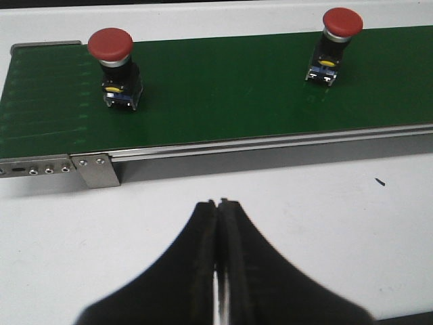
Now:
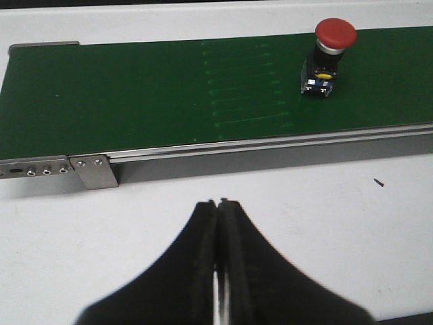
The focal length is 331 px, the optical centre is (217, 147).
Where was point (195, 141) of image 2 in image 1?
[196, 140]
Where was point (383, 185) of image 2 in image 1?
[384, 185]
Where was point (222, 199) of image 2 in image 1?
[222, 199]
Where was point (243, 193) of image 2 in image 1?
[243, 193]
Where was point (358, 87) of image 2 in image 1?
[360, 86]
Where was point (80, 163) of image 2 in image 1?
[82, 162]
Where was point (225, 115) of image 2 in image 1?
[227, 114]
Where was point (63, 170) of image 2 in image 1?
[65, 169]
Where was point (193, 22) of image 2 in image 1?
[195, 21]
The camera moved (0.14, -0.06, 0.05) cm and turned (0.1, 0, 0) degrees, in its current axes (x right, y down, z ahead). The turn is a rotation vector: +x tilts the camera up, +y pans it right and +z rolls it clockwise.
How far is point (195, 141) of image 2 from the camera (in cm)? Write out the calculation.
In image 1: (196, 140)
Lens distortion: small
With the camera's turn undone = (196, 140) rotated by (-0.1, 0, 0) degrees = (196, 141)
Parallax in x = 196 - 195 = 1 px, too small to triangulate
Depth ≈ 32.6 cm
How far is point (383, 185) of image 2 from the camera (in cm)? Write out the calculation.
In image 1: (384, 185)
Lens distortion: small
With the camera's turn undone = (384, 185) rotated by (-0.1, 0, 0) degrees = (384, 186)
Parallax in x = 384 - 383 = 1 px, too small to triangulate
Depth ≈ 38.7 cm
